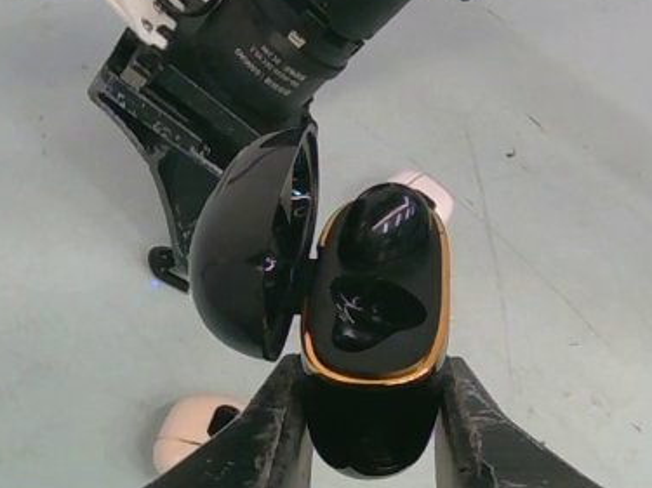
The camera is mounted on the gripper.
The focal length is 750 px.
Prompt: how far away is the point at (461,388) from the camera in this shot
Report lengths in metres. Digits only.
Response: 0.122

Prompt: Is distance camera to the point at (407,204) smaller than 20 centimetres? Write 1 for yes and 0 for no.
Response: 1

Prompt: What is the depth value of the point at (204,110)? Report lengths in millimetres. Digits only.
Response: 322

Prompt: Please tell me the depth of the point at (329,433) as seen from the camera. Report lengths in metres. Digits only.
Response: 0.118

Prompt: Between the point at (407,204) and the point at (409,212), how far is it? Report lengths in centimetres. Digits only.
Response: 0.2

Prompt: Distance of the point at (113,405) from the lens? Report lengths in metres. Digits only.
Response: 0.360

